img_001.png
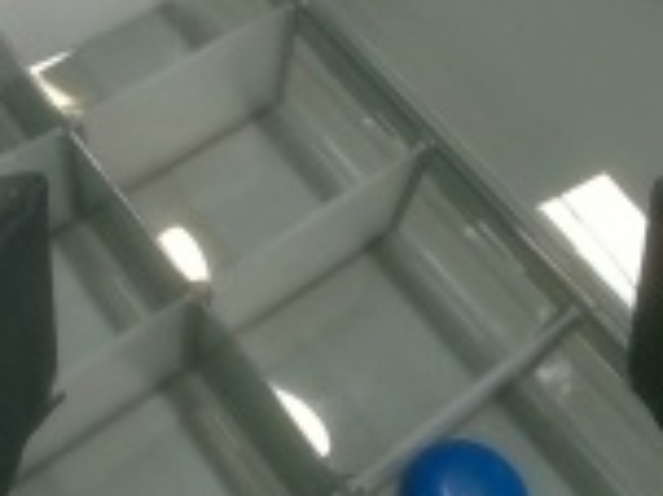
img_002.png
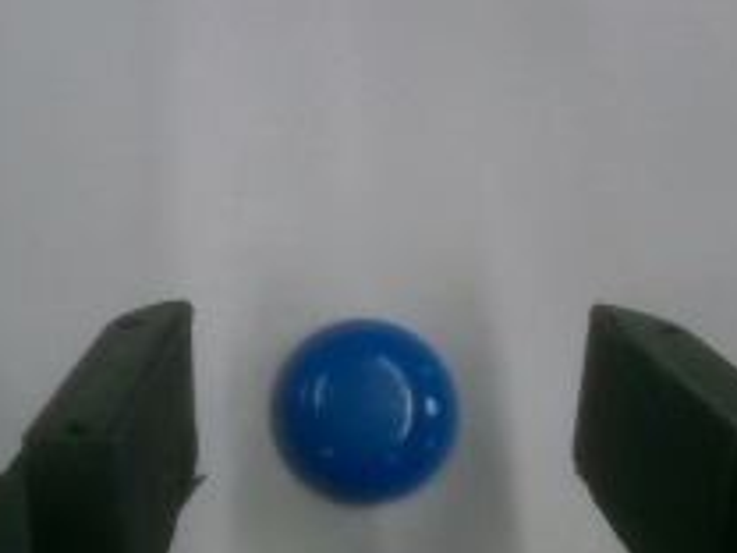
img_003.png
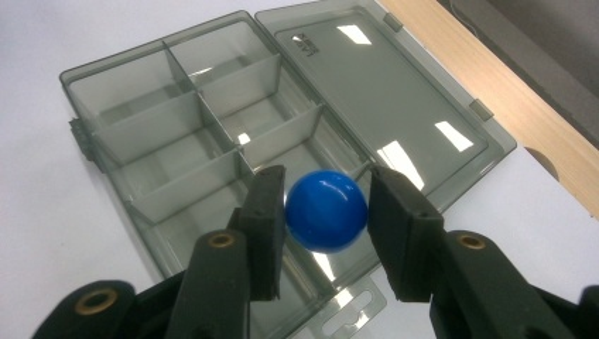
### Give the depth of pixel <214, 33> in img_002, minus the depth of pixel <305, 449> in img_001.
-51 millimeters.

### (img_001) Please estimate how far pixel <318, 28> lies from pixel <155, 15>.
64 millimeters.

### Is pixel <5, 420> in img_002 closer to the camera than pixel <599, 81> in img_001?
Yes.

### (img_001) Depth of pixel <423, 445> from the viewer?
208 millimeters.

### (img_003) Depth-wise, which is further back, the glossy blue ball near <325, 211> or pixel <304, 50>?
Pixel <304, 50>.

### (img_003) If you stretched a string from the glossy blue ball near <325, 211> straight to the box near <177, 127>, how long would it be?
152 millimeters.

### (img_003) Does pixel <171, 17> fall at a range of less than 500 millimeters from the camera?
Yes.

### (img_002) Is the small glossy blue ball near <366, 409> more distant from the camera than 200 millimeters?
No.

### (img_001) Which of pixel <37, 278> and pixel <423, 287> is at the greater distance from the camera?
Pixel <423, 287>.

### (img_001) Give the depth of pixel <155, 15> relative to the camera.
269 millimeters.

